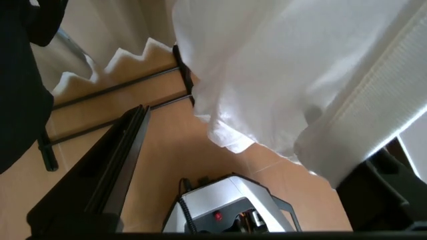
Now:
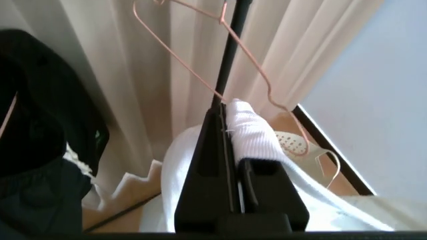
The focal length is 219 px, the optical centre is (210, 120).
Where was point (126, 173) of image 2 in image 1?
[119, 49]
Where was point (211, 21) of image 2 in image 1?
out of view
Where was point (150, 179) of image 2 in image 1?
[145, 58]
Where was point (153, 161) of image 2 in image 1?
[149, 40]
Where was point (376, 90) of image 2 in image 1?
out of view
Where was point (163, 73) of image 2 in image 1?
out of view
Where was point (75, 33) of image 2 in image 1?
out of view
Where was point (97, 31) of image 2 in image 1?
out of view
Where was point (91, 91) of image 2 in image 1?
out of view
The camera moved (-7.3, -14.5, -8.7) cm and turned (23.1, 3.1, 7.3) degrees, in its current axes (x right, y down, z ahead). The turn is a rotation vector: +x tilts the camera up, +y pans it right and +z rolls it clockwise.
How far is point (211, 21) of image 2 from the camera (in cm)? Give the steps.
In image 1: out of view, so can't triangulate
Depth ≈ 58.0 cm
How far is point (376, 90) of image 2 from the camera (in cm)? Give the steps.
In image 1: out of view, so can't triangulate
Depth ≈ 114.1 cm
